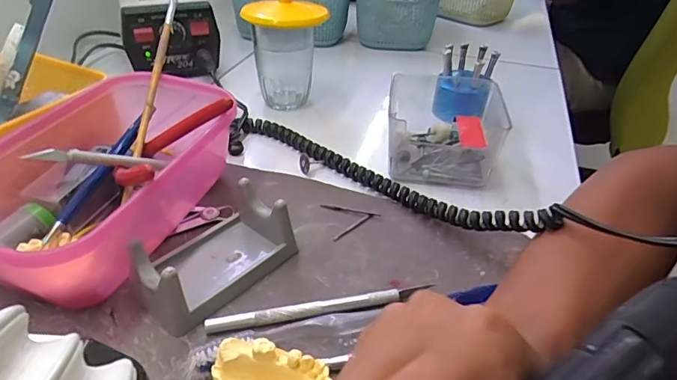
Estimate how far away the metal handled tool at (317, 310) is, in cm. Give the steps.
Edges: (203, 325), (430, 287)
Real span across the line of sight ≈ 13.6 cm
Span in the image = √((430 - 203)² + (325 - 287)²) = 230 px
Focal length ≈ 470 px
Depth = focal length × real span / span in the image = 470 × 13.6 / 230 = 27.8 cm
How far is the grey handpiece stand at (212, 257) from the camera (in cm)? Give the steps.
Edges: (140, 301), (287, 204)
Real span across the line of sight ≈ 11.0 cm
Span in the image = √((287 - 140)² + (301 - 204)²) = 176 px
Depth = focal length × real span / span in the image = 470 × 11.0 / 176 = 29.4 cm
